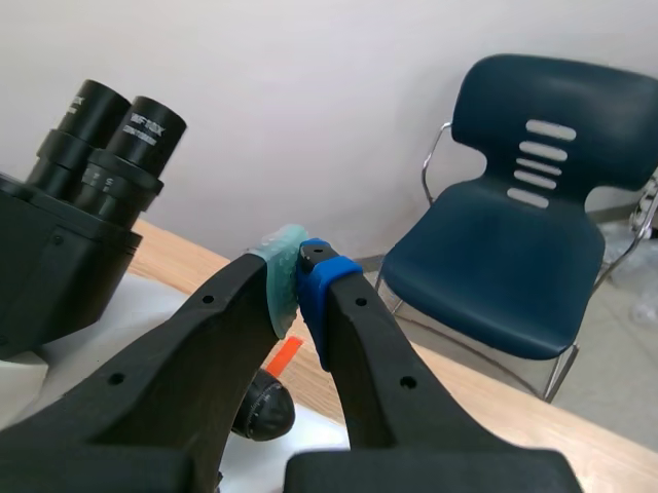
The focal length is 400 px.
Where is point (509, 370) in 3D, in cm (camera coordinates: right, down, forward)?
(51.9, 37.5, 118.9)

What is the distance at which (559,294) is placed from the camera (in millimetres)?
880

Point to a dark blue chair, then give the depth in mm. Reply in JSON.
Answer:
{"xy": [535, 196], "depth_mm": 1092}

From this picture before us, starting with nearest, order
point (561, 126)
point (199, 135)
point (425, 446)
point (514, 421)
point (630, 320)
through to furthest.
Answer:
1. point (425, 446)
2. point (514, 421)
3. point (561, 126)
4. point (199, 135)
5. point (630, 320)

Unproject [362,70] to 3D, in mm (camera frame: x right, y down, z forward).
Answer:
(68, -434, 996)

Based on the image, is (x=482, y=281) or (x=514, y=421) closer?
(x=514, y=421)

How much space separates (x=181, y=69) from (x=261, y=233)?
0.557m

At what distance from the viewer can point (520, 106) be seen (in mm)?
938

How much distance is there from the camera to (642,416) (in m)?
1.118

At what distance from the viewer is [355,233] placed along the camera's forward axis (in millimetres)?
1405

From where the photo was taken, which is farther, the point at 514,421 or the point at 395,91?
the point at 395,91

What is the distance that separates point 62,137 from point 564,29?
3.883 ft

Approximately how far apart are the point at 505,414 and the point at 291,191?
3.015 feet

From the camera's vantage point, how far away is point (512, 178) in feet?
3.627

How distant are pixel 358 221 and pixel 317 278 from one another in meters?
1.263

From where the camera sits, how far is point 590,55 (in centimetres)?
107.2

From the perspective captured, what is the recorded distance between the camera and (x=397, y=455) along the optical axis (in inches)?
1.74

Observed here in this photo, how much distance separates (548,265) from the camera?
94.3 centimetres
